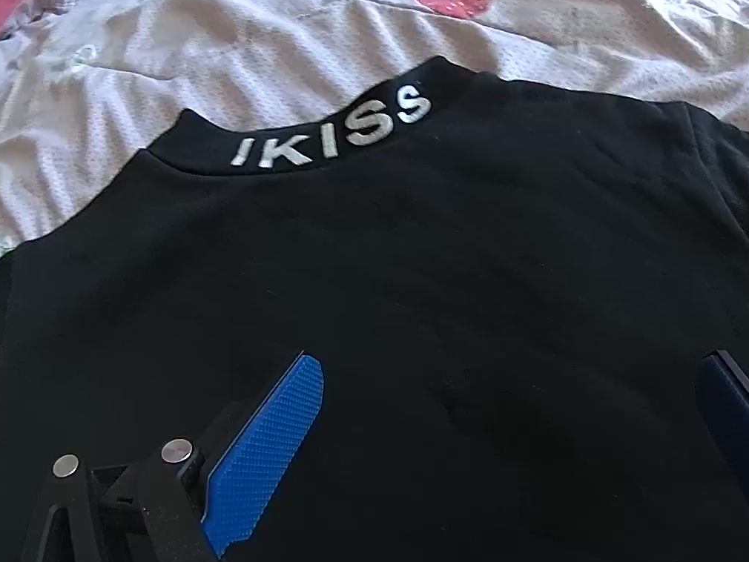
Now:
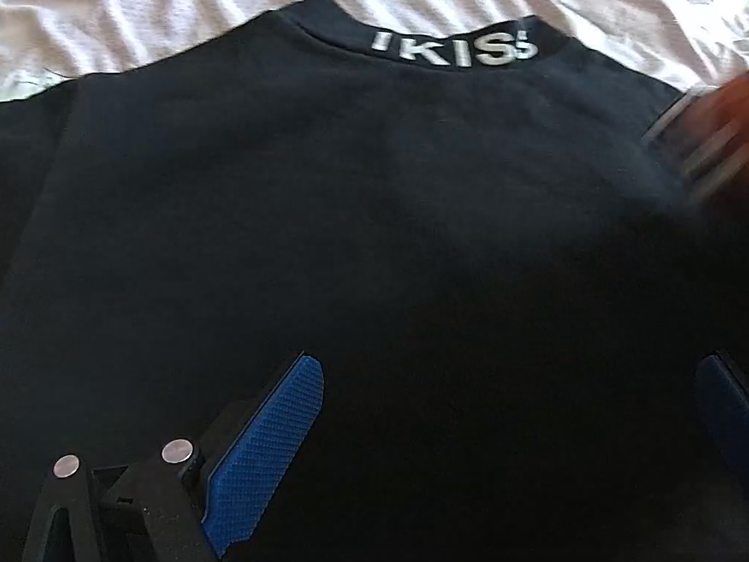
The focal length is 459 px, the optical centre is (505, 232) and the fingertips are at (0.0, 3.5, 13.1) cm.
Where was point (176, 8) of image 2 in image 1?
[92, 152]
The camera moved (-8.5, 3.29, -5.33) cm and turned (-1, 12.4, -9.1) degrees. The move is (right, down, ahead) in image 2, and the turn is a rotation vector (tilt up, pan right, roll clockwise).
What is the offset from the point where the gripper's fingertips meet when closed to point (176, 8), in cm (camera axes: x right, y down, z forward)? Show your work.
Match in image 1: (92, 152)
Lens distortion: too large to triangulate
Estimated depth ≈ 18.0 cm
Right of the camera ≈ -18.0 cm
Down from the camera ≈ -12.3 cm
From the fingertips = (right, down, depth) - fingertips = (-18.0, -12.3, 18.0) - (0.0, 3.5, 13.1) = (-18.0, -15.8, 4.9) cm
If I closed now, would that point be between the fingertips? no
